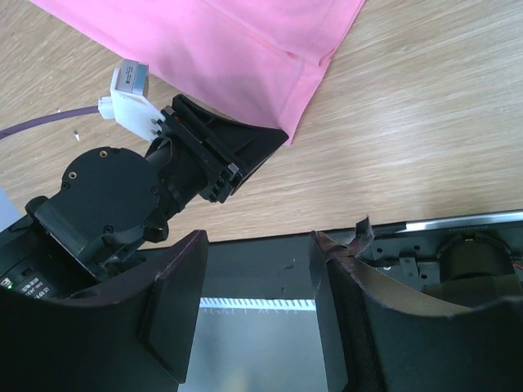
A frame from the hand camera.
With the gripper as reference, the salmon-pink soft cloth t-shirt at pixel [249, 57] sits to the left.
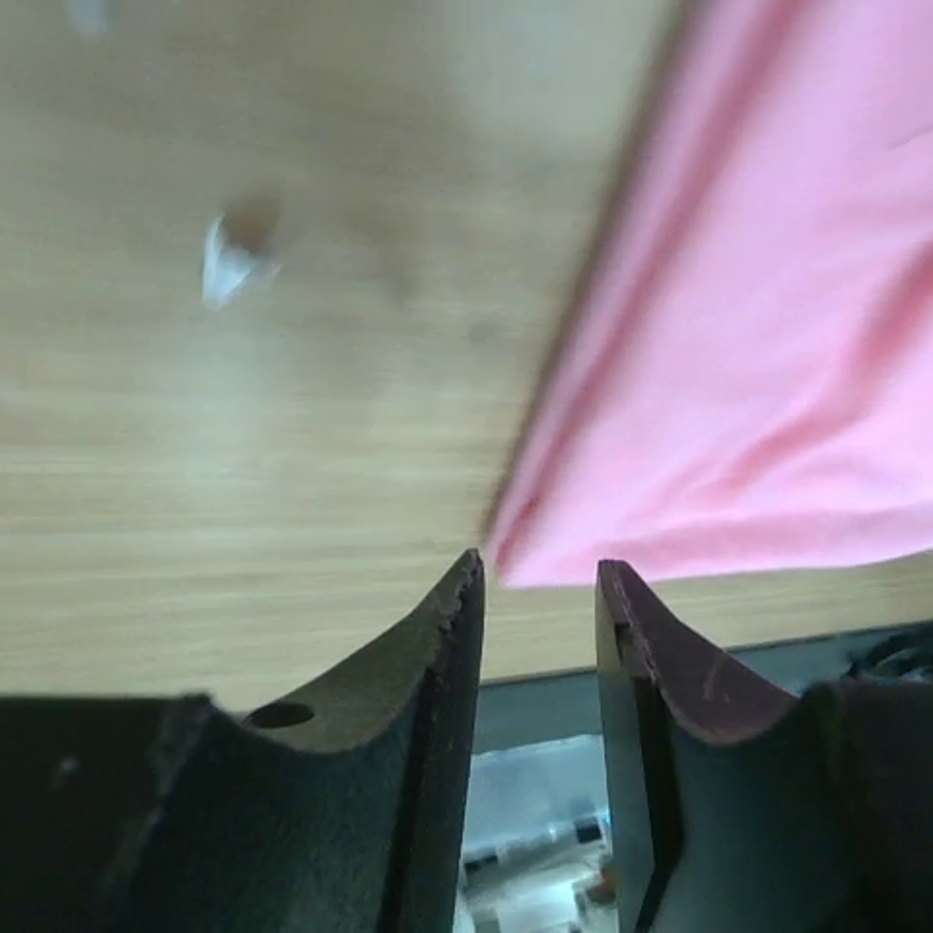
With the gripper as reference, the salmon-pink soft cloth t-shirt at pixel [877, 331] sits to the right.
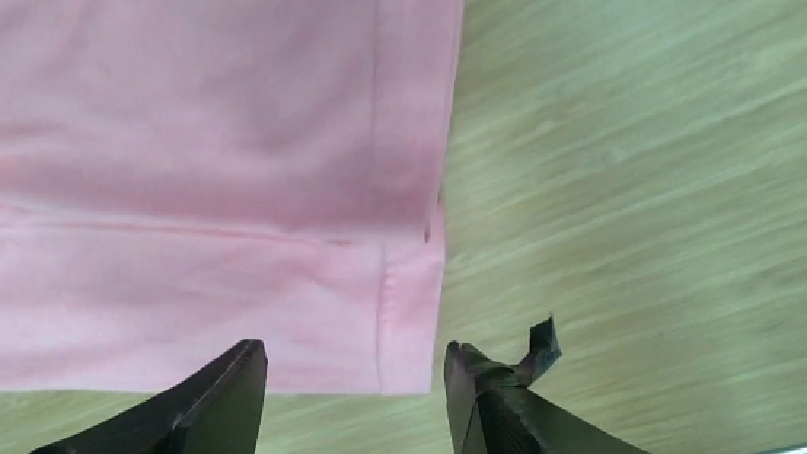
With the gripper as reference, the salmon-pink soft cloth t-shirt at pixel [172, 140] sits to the left.
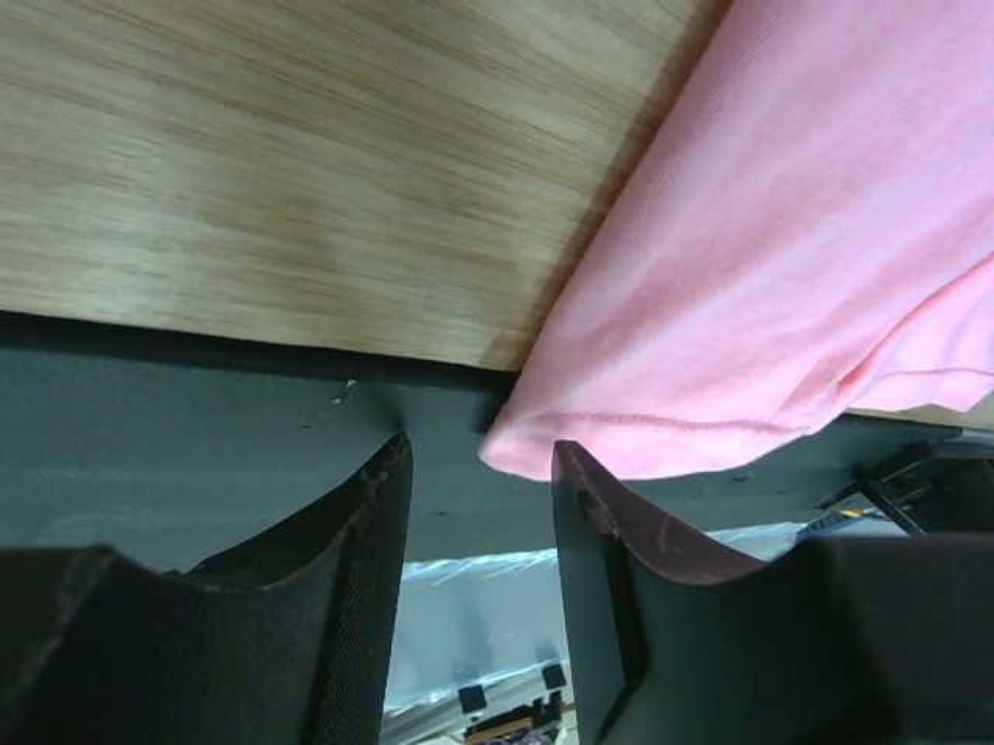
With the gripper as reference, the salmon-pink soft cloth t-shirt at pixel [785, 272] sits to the right.
